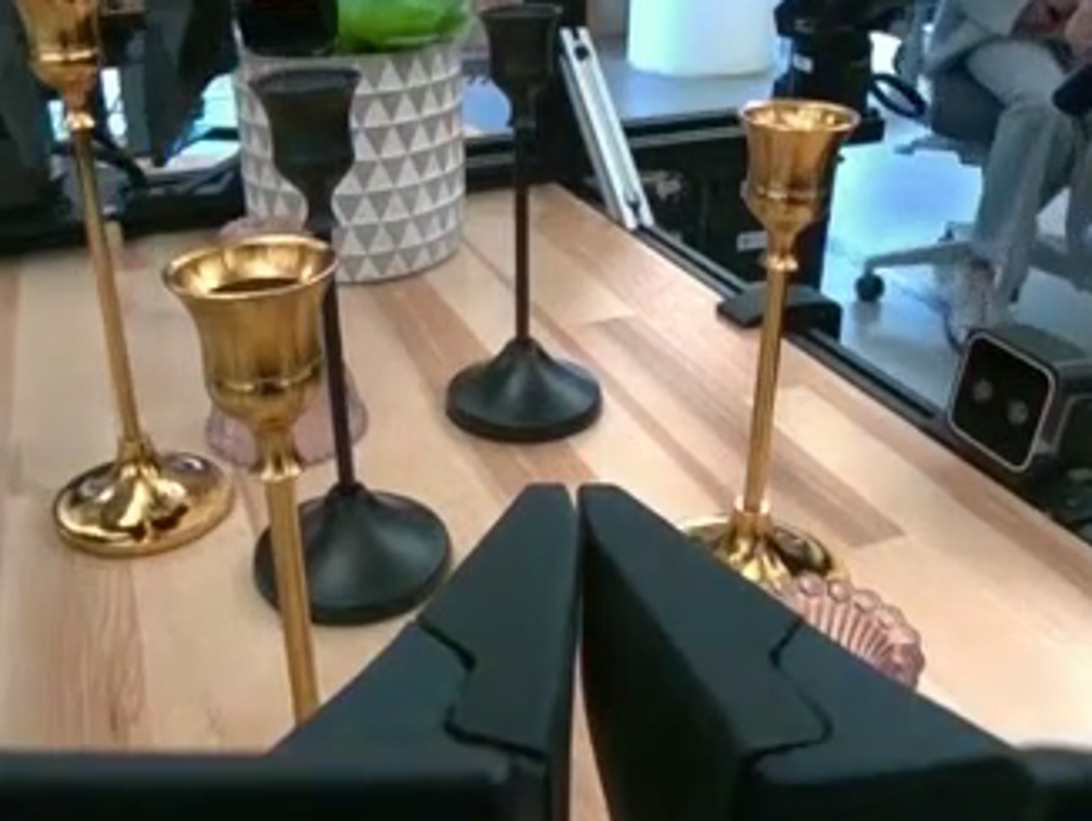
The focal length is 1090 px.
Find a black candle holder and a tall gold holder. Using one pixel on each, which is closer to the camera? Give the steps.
Black candle holder: at (520, 397), depth ≈ 46.9 cm
Tall gold holder: at (142, 504), depth ≈ 40.5 cm
Depths: 40.5 < 46.9
Answer: tall gold holder
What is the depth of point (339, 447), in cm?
36.1
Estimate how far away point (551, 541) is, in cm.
9.1
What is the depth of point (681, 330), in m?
0.560
